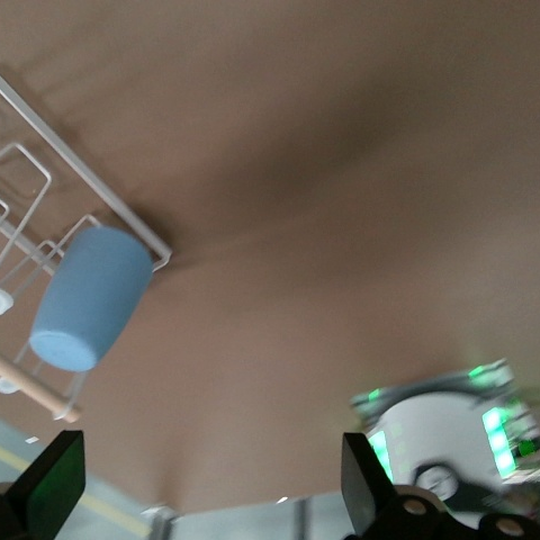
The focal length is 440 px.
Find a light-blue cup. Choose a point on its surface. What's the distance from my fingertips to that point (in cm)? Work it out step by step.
Where the fingertips would meet: at (215, 439), depth ~ 16.4 cm
Light-blue cup: at (100, 280), depth ~ 33.7 cm
Forward = object depth - fingertip depth = 33.7 - 16.4 = 17.3 cm
Right of the fingertips ~ -10.0 cm
Down from the fingertips ~ -5.8 cm
Distance = sqrt(forward**2 + right**2 + down**2) = sqrt(17.3**2 + (-10.0)**2 + (-5.8)**2) = 20.8 cm
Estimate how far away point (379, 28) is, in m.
0.303
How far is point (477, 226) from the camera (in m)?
0.395
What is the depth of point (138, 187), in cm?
41.1
